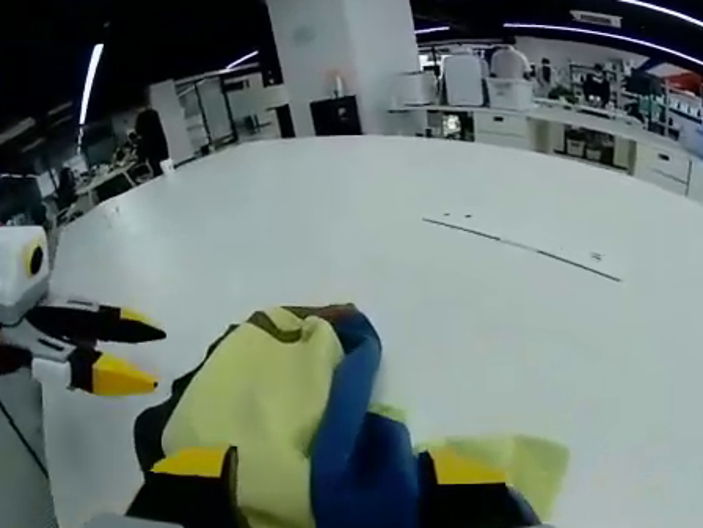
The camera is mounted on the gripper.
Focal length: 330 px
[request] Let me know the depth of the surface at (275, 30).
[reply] 103.8in
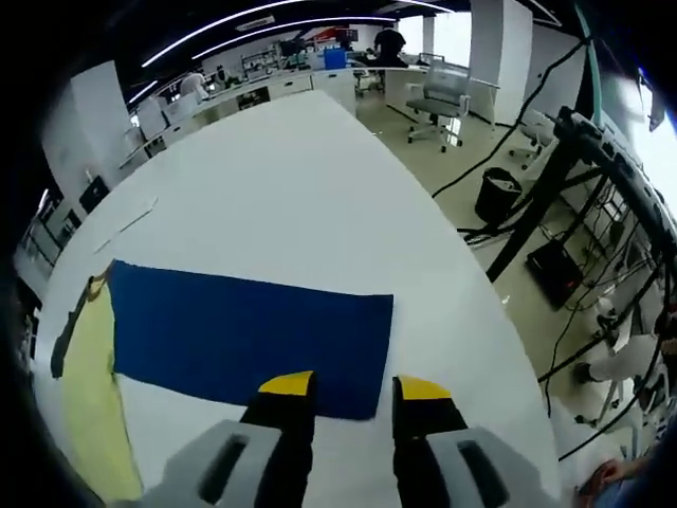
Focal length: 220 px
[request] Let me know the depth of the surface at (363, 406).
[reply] 4.6in
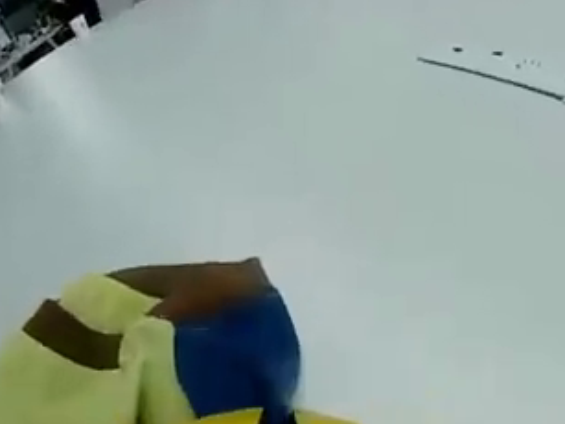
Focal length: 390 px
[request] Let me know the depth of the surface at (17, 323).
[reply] 7.5in
